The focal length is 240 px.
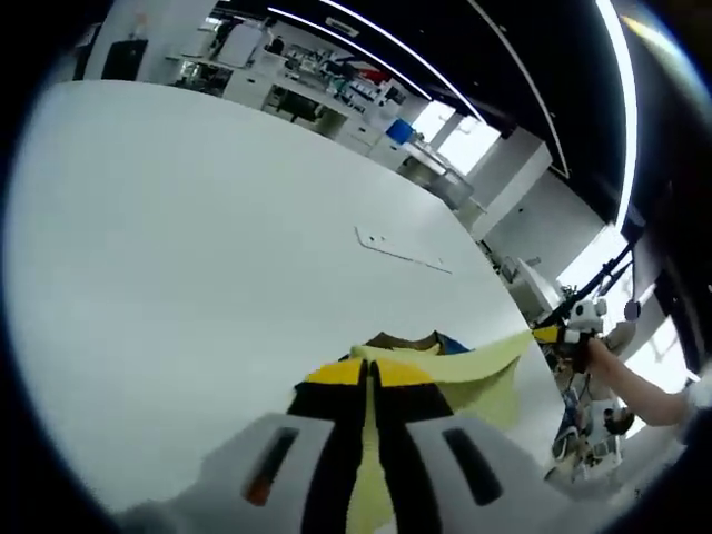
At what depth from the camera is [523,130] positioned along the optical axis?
11.358ft

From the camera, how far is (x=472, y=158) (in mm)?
5119

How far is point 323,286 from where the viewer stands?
1.001ft

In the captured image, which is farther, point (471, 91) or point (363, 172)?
point (471, 91)

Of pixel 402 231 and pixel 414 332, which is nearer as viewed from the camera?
pixel 414 332

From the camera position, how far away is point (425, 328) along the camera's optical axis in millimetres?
367

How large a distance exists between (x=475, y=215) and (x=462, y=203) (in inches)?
56.58

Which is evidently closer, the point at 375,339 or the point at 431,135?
the point at 375,339

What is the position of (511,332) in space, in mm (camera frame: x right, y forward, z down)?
(430, 581, 211)

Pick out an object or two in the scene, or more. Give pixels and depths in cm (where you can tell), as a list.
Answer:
- thin pale strip [403,251]: 50.7 cm
- pale yellow underside [481,364]
- white table [189,245]: 21.7 cm
- brown collar [395,343]: 29.6 cm

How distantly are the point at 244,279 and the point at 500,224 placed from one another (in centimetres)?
580.5

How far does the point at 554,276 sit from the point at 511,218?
5.634 ft

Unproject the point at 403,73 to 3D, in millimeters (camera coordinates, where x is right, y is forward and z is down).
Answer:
(1057, 5136, -5407)

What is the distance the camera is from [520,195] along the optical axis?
156.70 inches

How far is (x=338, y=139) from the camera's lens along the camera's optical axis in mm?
2091

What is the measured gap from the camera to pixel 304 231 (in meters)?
0.360

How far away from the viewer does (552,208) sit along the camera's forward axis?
12.881ft

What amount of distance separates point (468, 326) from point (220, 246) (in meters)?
0.476
